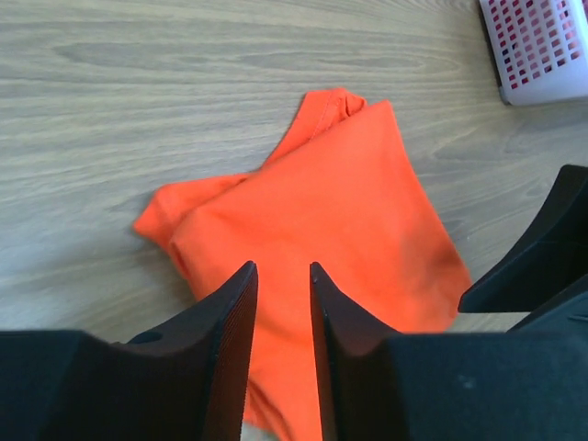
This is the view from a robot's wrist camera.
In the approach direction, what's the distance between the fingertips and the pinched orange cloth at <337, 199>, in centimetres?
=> Approx. 8.9 centimetres
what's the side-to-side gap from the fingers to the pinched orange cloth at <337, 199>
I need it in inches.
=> Right: 1.4 inches
